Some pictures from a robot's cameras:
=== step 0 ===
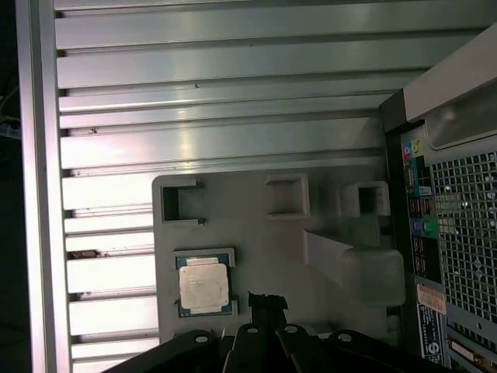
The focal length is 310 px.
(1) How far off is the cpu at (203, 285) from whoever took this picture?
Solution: 10.8 inches
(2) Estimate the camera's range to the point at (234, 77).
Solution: 12.1 inches
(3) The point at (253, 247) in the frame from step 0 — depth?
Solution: 11.5 inches
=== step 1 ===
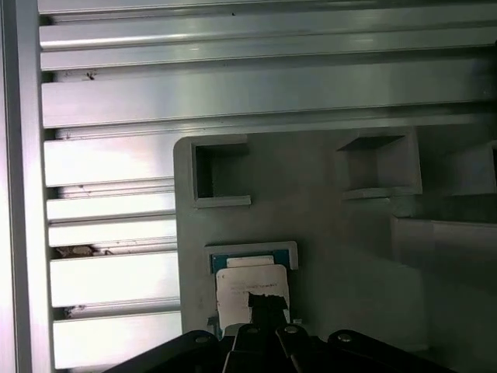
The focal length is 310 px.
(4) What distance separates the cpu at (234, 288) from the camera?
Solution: 7.2 inches
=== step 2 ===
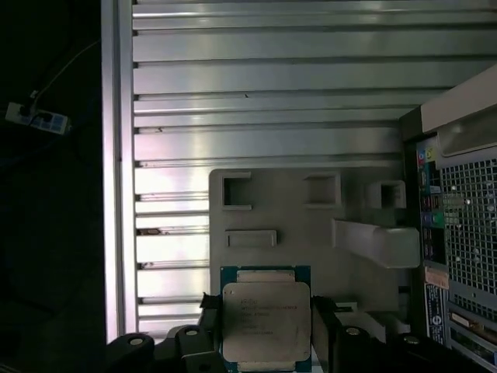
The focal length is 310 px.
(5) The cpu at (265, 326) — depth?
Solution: 5.8 inches
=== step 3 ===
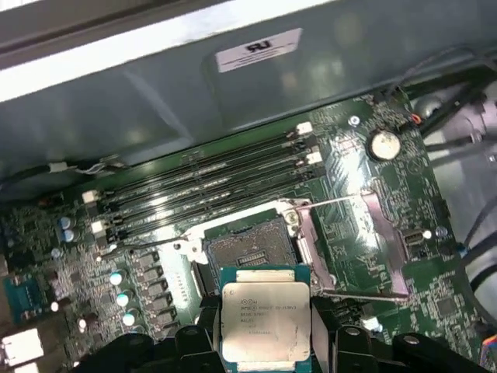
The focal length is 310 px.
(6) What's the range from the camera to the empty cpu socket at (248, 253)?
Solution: 8.4 inches
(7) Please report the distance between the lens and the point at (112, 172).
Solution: 8.5 inches
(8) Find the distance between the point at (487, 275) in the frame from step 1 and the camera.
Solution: 5.1 inches
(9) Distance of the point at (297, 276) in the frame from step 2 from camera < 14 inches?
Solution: yes
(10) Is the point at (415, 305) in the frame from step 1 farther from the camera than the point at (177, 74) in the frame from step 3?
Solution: yes
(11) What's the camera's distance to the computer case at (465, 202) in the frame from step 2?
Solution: 10.9 inches
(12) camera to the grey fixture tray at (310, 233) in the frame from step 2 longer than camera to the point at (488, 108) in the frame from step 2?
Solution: yes
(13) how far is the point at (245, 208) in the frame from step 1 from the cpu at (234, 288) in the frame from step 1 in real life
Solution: 2.0 inches
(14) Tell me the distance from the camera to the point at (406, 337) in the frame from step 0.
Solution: 11.4 inches
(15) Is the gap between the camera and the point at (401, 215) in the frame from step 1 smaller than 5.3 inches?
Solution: no
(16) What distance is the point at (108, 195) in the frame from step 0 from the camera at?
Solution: 11.7 inches
